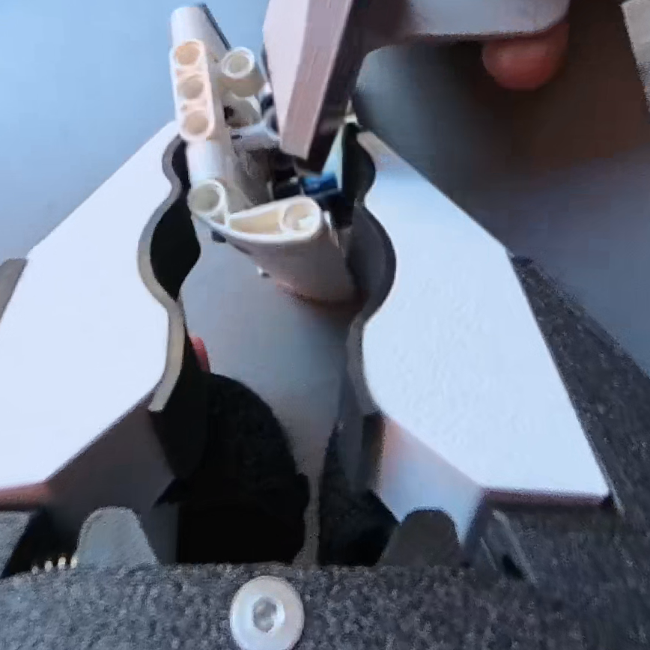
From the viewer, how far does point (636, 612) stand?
0.206 feet

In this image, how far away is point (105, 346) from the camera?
8.0 centimetres

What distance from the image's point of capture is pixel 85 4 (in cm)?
18.3

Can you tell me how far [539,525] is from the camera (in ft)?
0.223

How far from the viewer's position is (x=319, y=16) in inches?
3.92

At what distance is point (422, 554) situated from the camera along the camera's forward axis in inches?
2.53

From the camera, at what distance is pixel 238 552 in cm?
15.3

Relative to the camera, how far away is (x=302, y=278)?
13.1 cm
